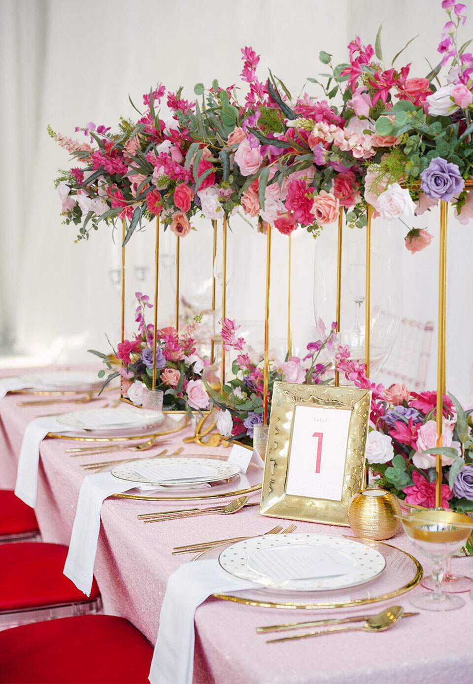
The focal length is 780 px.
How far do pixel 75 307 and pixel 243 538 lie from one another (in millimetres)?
5253

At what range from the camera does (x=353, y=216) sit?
1491 mm

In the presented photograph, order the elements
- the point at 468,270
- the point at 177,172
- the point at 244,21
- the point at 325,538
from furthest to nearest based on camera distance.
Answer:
1. the point at 244,21
2. the point at 468,270
3. the point at 177,172
4. the point at 325,538

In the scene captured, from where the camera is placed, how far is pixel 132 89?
6.00 m

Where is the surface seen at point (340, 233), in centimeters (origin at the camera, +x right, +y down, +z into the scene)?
(20, -21, 147)

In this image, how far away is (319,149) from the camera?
1.33m

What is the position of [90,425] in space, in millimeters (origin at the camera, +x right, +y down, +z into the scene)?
(-381, 219, 2027)

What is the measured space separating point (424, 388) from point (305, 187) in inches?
121

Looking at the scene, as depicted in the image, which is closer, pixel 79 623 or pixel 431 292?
pixel 79 623

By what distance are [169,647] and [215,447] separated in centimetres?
88

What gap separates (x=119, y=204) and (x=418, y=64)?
10.7ft

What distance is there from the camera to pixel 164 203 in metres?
1.87

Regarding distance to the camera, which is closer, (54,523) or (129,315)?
(54,523)

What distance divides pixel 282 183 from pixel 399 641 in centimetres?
80

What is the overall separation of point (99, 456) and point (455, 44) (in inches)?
45.7

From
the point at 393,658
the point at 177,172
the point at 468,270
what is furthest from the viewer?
the point at 468,270

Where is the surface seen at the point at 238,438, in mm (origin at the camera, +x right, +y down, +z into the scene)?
(5, 230, 1850)

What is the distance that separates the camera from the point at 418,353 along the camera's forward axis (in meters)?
4.33

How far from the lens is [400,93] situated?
1188mm

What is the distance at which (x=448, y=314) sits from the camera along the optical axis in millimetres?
4578

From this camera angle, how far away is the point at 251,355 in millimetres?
1879

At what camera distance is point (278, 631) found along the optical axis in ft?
2.98

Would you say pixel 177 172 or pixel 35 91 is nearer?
pixel 177 172
